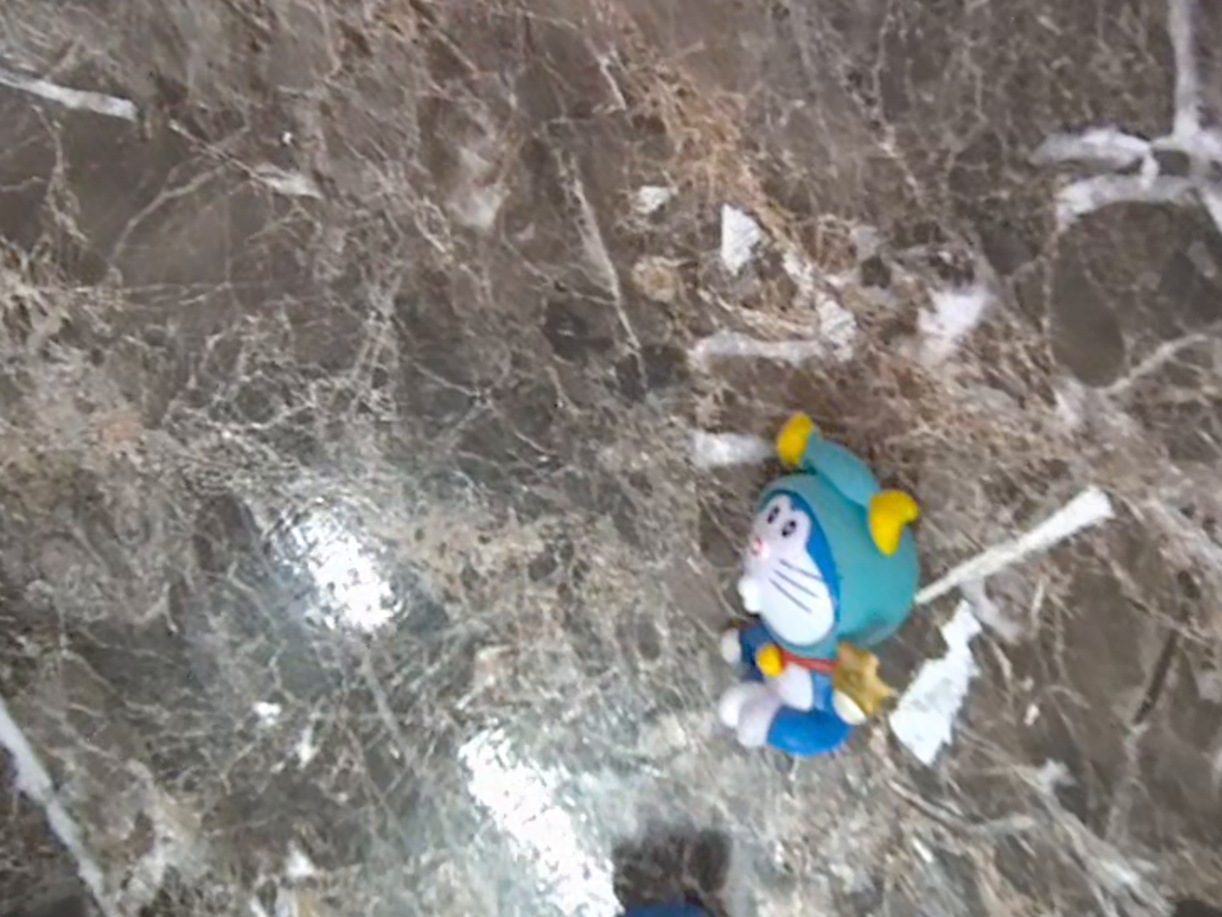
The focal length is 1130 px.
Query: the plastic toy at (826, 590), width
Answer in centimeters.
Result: 2.7 cm
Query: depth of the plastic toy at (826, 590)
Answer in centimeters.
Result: Maybe 17.6 cm.
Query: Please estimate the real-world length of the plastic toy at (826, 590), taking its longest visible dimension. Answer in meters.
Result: About 0.048 m.
